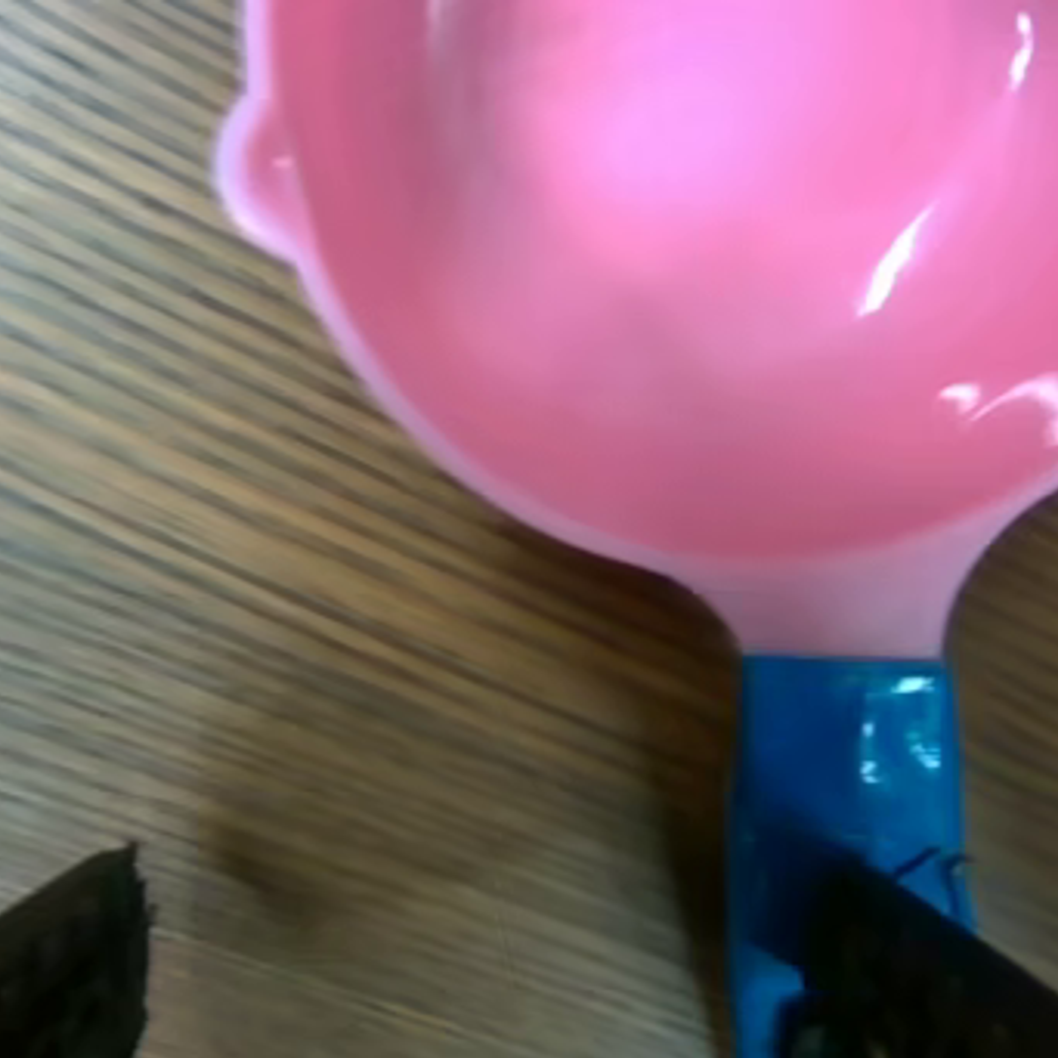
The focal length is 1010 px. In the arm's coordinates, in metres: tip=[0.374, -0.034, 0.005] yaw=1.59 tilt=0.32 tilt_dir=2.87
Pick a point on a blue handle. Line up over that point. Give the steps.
Blue handle: pixel (849, 759)
Going straight down, the gripper lands at: (474, 843)
Error right in the picture ≈ 0.035 m
Error up in the picture ≈ 0.013 m
Picture right, in the arm's axes = (cos(yaw), sin(yaw)) = (cos(1.59), sin(1.59)) = (-0.019, 1.000)
Picture up, in the arm's axes = (-sin(yaw), cos(yaw)) = (-1.000, -0.019)
Move = error right * picture right + error up * picture up = 0.035 * (-0.019, 1.000) + 0.013 * (-1.000, -0.019) = (-0.014, 0.035) m
Target = tip + move = (0.374, -0.034) + (-0.014, 0.035) = (0.360, 0.001) m
Distance to move = sqrt((-0.014)^2 + 0.035^2) = 0.038 m
Lined up before the move (within 0.02 m)? 0.038 >= 0.02, so no
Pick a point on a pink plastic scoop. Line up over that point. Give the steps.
Pink plastic scoop: pixel (774, 267)
Going straight down, the gripper lands at: (474, 843)
Error right in the picture ≈ 0.028 m
Error up in the picture ≈ 0.060 m
Picture right, in the arm's axes = (cos(yaw), sin(yaw)) = (cos(1.59), sin(1.59)) = (-0.019, 1.000)
Picture up, in the arm's axes = (-sin(yaw), cos(yaw)) = (-1.000, -0.019)
Move = error right * picture right + error up * picture up = 0.028 * (-0.019, 1.000) + 0.060 * (-1.000, -0.019) = (-0.061, 0.027) m
Target = tip + move = (0.374, -0.034) + (-0.061, 0.027) = (0.313, -0.007) m
Distance to move = sqrt((-0.061)^2 + 0.027^2) = 0.067 m
Lined up before the move (within 0.02 m)? 0.067 >= 0.02, so no
